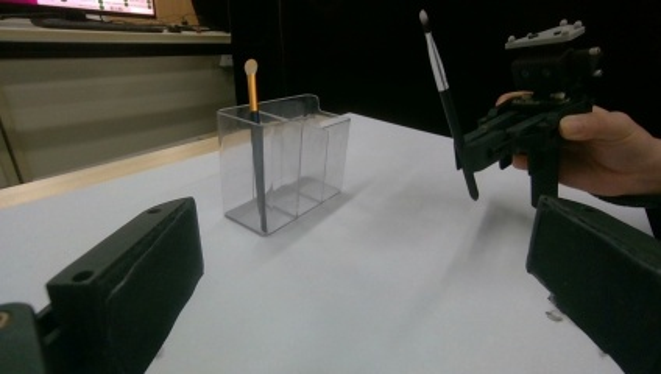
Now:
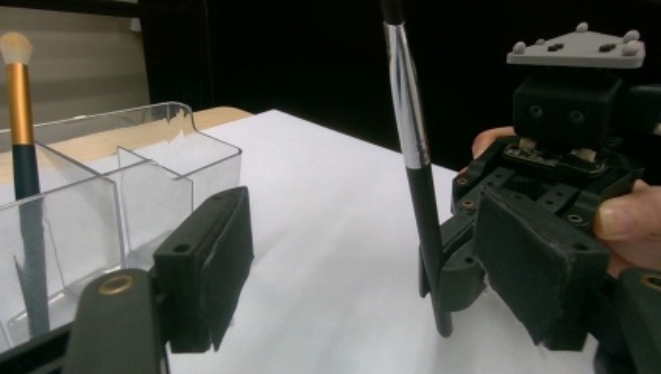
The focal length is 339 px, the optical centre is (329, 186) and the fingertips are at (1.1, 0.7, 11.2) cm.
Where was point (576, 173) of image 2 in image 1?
[550, 105]
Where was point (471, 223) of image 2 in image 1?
[484, 132]
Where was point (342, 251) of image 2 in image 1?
[410, 190]
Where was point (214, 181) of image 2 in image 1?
[336, 135]
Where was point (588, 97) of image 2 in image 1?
[549, 60]
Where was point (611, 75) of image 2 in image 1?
[564, 46]
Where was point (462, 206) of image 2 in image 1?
[479, 129]
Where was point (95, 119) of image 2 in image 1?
[274, 103]
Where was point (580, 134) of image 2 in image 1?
[551, 83]
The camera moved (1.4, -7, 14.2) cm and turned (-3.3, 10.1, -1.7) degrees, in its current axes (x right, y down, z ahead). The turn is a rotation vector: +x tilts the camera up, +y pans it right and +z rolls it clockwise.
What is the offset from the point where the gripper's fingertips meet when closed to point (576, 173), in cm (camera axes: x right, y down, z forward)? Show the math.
Same point in image 1: (550, 105)
Lens distortion: small
Without the rotation = (550, 105) rotated by (3.3, -10.1, 1.7) degrees = (478, 98)
Shift in x = 478 - 576 = -98 px
Pixels from centre = 478 - 329 = 149 px
Depth = (focal length · move right - pixels from centre · move ahead) / shift = (339 · 1.4 - 149 · 14.2) / (-98) = (474.6 - 2115.8) / (-98) = -1641.2 / (-98) = 16.7 cm
Right of the camera = (x - centre x) · depth / focal length = (576 - 329) · 16.7 / 339 = 12.2 cm
Down from the camera = (y - centre y) · depth / focal length = (173 - 186) · 16.7 / 339 = -0.6 cm
From the fingertips = (right, down, depth) - fingertips = (12.2, -0.6, 16.7) - (1.1, 0.7, 11.2) = (11.1, -1.3, 5.5) cm
Between the fingers? no
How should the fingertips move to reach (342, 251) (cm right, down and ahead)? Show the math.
Same point in image 1: (410, 190)
Lens distortion: small
Without the rotation = (410, 190) rotated by (3.3, -10.1, 1.7) degrees = (349, 172)
Shift in y = 172 - 251 = -79 px
Pixels from centre = 172 - 186 = -14 px
Depth = (focal length · move down - pixels from centre · move ahead) / shift = (339 · (-7) - (-14) · 14.2) / (-79) = (-2373 - (-198.8)) / (-79) = -2174.2 / (-79) = 27.5 cm
Right of the camera = (x - centre x) · depth / focal length = (342 - 329) · 27.5 / 339 = 1.1 cm
Down from the camera = (y - centre y) · depth / focal length = (251 - 186) · 27.5 / 339 = 5.3 cm
From the fingertips = (right, down, depth) - fingertips = (1.1, 5.3, 27.5) - (1.1, 0.7, 11.2) = (0.0, 4.6, 16.3) cm
Between the fingers? no
